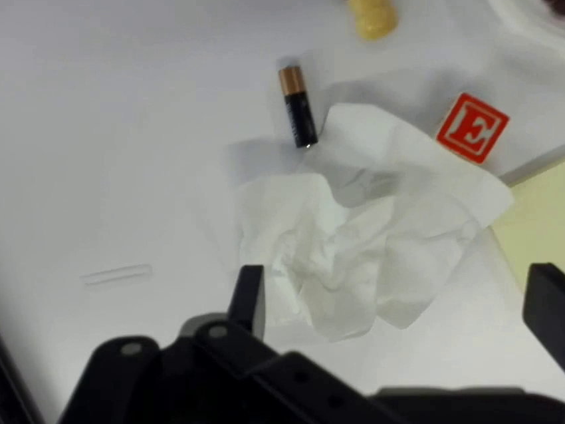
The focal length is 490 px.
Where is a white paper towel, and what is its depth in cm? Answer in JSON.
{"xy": [369, 234], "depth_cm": 30.6}
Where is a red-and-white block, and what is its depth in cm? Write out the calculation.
Position in the image: (472, 128)
Edge pixels: (456, 153), (486, 104)
Size in pixels = √((486 − 456)² + (153 − 104)²) = 57 px
Physical size ≈ 3.0 cm
Distance = focal length × physical size ÷ size in pixels = 490 × 3.0 ÷ 57 = 25.8 cm
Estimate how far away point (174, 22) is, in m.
0.309
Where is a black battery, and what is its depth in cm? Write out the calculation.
Position in the image: (300, 111)
Edge pixels: (287, 64), (308, 146)
Size in pixels = √((308 − 287)² + (146 − 64)²) = 85 px
Physical size ≈ 5.1 cm
Distance = focal length × physical size ÷ size in pixels = 490 × 5.1 ÷ 85 = 29.4 cm
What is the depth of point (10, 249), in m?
0.371
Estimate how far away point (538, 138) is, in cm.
29.0
